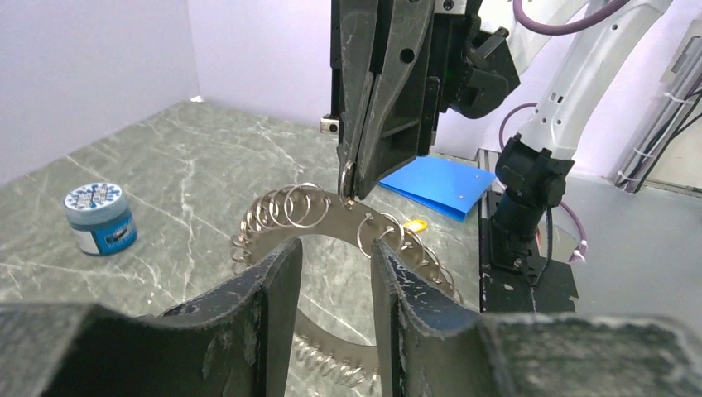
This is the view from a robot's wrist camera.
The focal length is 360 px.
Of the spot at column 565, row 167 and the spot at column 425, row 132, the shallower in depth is the spot at column 425, row 132.
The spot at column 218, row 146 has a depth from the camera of 27.4 inches.
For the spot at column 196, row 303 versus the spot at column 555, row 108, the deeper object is the spot at column 555, row 108.
